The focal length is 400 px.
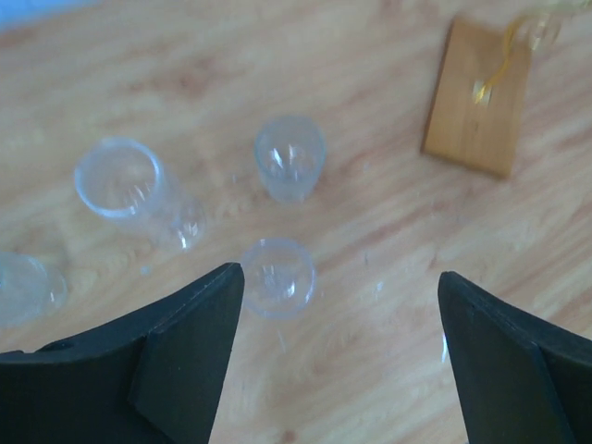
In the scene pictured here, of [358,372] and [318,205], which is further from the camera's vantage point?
[318,205]

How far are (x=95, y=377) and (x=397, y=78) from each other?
0.544 m

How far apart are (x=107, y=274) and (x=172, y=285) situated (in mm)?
71

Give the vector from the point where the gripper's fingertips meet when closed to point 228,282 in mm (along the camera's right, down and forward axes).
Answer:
(-38, 0, -12)

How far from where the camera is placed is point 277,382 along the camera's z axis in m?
0.450

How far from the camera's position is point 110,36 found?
0.527 m

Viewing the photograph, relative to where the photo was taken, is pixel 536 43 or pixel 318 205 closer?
pixel 318 205

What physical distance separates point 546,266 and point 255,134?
413mm

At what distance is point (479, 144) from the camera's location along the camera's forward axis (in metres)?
0.497

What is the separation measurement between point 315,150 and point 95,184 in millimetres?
236

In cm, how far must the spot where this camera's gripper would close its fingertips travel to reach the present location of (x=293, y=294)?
32.9

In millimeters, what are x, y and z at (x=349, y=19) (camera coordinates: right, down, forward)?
(74, -279, 547)

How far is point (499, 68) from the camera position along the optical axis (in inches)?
20.51

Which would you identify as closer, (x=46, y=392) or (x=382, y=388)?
(x=46, y=392)

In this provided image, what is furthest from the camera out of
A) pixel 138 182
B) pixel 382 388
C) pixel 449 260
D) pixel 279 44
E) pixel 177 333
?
pixel 279 44

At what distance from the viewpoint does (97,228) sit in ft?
1.568

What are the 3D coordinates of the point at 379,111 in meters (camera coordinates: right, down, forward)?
(0.112, -0.147, 0.522)

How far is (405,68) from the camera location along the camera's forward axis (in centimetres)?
53.6

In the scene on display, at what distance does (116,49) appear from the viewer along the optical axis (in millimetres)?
523

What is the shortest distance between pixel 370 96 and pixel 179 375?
490 millimetres

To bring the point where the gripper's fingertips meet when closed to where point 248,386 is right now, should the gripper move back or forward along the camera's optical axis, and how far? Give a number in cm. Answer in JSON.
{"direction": "forward", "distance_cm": 30.0}

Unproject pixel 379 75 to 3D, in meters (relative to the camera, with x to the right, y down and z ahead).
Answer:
(0.114, -0.199, 0.532)

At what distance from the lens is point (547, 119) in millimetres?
531

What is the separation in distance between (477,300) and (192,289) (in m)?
0.080

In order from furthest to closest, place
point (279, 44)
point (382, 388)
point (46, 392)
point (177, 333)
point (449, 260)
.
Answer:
1. point (279, 44)
2. point (449, 260)
3. point (382, 388)
4. point (177, 333)
5. point (46, 392)

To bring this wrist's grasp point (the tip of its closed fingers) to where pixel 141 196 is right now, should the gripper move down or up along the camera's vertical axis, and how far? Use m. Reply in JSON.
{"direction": "up", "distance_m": 0.040}

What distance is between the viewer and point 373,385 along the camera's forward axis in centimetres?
45.2
